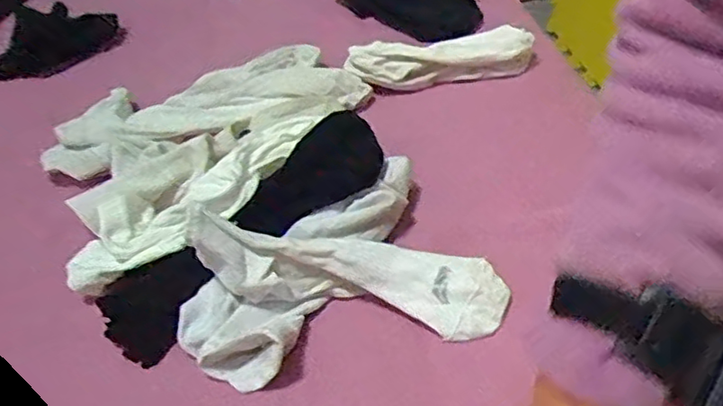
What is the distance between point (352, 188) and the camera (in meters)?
0.542

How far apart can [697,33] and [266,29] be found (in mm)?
760

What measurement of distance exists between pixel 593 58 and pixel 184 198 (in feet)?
4.145

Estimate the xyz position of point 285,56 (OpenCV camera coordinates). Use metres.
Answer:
(-0.085, -0.165, 0.725)

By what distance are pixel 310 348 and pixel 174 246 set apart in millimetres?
144

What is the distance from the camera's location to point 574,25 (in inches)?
63.26

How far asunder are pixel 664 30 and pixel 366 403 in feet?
0.987

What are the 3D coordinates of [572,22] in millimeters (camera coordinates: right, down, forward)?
(523, -447, 1604)

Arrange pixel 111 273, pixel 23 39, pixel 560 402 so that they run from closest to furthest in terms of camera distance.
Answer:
pixel 560 402 → pixel 111 273 → pixel 23 39

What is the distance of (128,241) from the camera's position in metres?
0.525

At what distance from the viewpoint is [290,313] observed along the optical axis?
0.485 metres

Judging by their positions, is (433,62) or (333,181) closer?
(333,181)

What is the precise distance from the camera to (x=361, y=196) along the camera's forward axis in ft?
1.763

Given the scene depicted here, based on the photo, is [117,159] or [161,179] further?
[117,159]

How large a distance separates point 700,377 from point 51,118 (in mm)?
794

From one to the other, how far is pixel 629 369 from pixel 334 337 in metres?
0.245

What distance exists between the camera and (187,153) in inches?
22.31

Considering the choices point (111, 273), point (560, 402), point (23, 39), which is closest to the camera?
point (560, 402)

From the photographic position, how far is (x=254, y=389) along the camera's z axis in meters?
0.455

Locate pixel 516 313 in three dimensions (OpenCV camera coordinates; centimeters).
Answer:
(11.2, 8.0, 46.7)

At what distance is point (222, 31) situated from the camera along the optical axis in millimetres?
904

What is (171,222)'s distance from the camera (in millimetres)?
533

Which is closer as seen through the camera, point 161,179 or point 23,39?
point 161,179
